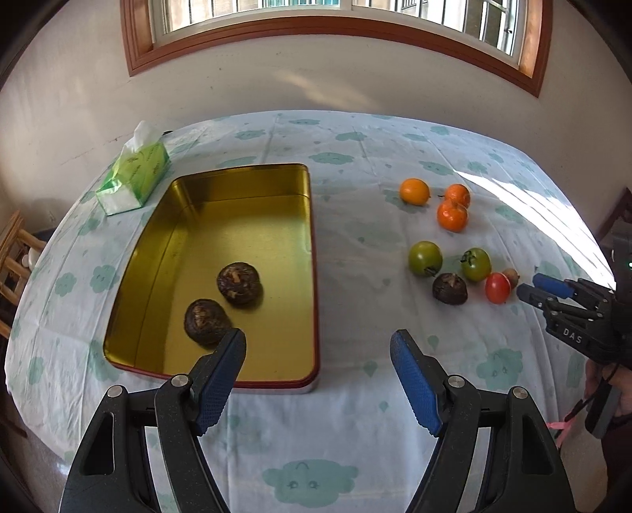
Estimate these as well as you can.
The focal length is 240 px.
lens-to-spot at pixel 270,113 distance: 50cm
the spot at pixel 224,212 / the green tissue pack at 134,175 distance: 18cm
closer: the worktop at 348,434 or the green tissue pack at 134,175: the worktop
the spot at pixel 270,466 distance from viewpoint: 13cm
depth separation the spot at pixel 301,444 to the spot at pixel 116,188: 12cm
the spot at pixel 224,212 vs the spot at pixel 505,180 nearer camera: the spot at pixel 224,212
